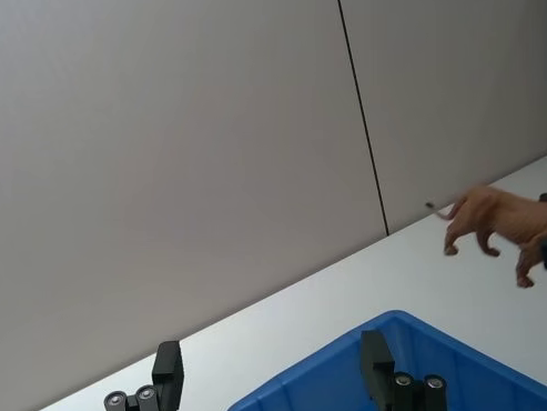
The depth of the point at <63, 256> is 48.7 cm.
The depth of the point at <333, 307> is 54.7 cm.
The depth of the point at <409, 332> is 37.6 cm.
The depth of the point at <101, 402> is 48.3 cm.
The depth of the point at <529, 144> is 78.3 cm.
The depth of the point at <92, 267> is 50.3 cm.
